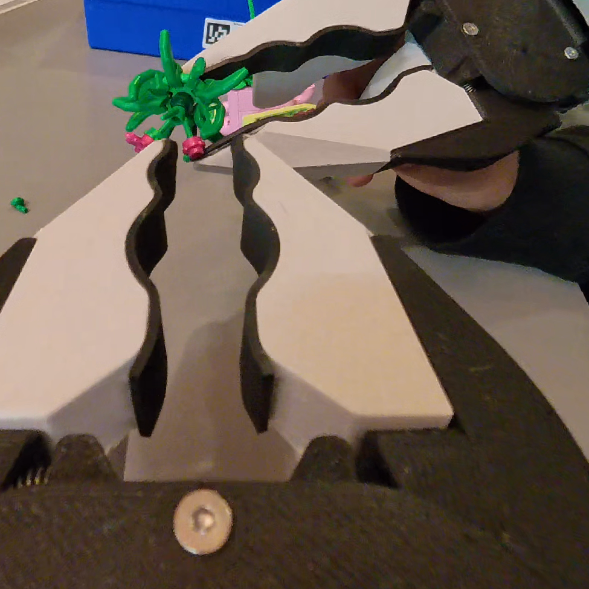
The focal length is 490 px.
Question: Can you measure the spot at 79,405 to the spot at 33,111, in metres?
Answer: 0.350 m

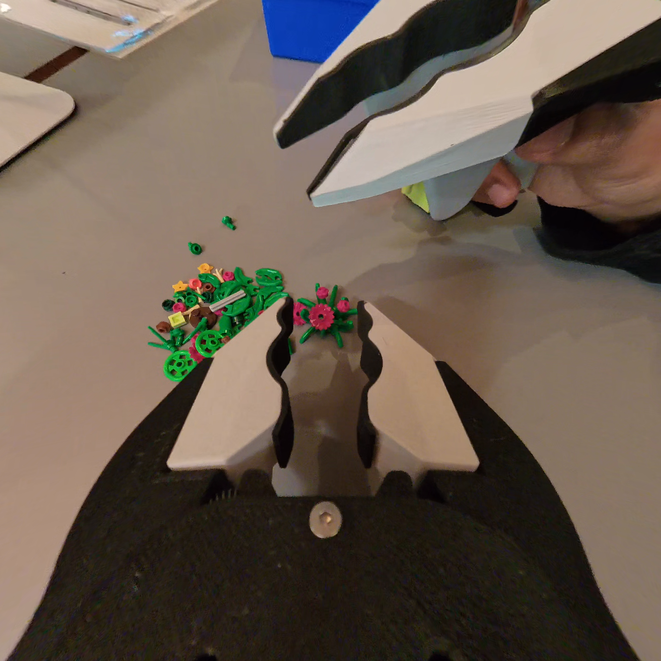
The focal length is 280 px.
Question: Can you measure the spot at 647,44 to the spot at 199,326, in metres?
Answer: 0.198 m

